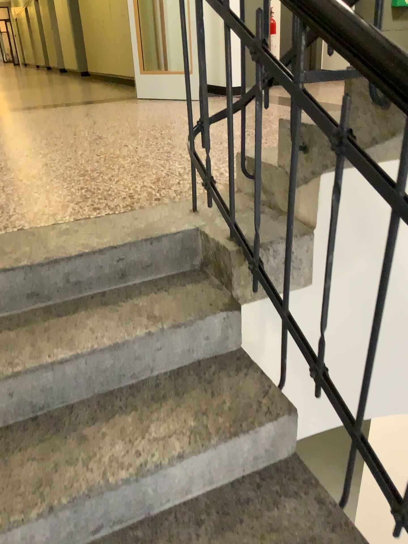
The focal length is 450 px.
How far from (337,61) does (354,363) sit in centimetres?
114

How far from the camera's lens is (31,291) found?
135 cm

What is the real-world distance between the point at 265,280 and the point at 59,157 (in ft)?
6.31

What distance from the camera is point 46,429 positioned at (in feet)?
3.73

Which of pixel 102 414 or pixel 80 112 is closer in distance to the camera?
pixel 102 414

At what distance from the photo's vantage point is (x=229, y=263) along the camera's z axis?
1.38 m

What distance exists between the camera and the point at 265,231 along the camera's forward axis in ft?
4.91

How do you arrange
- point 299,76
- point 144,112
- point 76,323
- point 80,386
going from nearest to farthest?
point 299,76 < point 80,386 < point 76,323 < point 144,112

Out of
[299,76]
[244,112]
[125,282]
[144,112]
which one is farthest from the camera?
[144,112]

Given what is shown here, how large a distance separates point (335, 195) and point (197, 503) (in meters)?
0.80

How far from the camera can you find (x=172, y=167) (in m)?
2.32

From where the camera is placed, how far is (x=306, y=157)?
141cm

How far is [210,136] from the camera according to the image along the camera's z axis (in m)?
2.18

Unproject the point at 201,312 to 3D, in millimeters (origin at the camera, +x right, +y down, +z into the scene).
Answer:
(-4, 137, 1337)

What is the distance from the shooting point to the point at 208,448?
108cm

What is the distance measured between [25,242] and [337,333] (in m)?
1.16

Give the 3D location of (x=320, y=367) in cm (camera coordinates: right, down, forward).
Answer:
(29, 25, 110)

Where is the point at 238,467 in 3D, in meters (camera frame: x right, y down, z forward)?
(0.09, 0.51, 1.14)

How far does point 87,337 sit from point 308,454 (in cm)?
116

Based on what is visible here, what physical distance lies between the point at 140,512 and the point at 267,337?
692 mm

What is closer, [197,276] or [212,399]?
[212,399]

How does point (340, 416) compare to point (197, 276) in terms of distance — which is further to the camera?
point (197, 276)

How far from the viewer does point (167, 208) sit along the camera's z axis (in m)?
1.72
